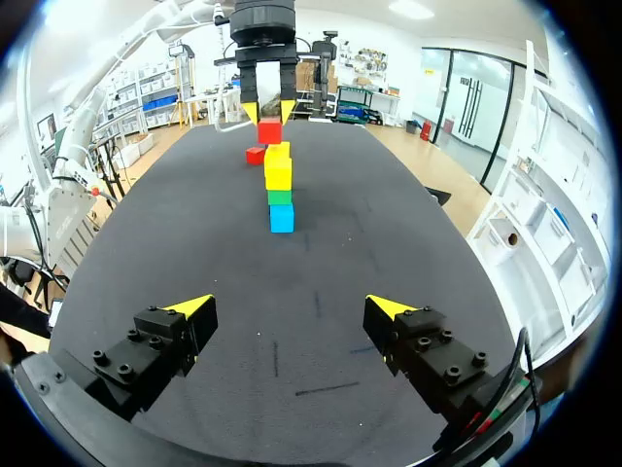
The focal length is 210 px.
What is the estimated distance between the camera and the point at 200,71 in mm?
2965

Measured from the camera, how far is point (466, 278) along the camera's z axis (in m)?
0.221

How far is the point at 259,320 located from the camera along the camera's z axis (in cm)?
18.5

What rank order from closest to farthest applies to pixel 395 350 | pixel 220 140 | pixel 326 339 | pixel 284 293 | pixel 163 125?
pixel 395 350
pixel 326 339
pixel 284 293
pixel 220 140
pixel 163 125

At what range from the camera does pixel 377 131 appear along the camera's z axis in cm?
337.5

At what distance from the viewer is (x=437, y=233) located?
0.289 m

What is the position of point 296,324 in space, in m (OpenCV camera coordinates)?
(-0.001, 0.095, 0.184)

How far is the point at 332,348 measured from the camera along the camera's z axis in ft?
0.544

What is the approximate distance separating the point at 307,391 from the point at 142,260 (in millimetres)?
256

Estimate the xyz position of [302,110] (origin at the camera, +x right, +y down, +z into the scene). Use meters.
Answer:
(0.084, -2.104, 3.314)

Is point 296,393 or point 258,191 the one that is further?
point 258,191

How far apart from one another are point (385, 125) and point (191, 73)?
4.331m

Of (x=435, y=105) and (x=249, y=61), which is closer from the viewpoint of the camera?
(x=249, y=61)

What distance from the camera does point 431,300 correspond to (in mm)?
201

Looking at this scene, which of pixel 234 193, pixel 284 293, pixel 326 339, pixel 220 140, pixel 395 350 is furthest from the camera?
pixel 220 140

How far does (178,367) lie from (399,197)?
0.402m

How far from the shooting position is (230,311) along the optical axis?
0.188 metres

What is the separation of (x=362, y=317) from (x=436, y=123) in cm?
484.9

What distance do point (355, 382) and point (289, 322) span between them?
0.088m

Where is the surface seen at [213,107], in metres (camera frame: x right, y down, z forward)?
(-1.172, -1.644, 2.326)

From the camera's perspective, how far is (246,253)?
0.808 ft

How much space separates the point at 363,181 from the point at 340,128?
37.7 centimetres
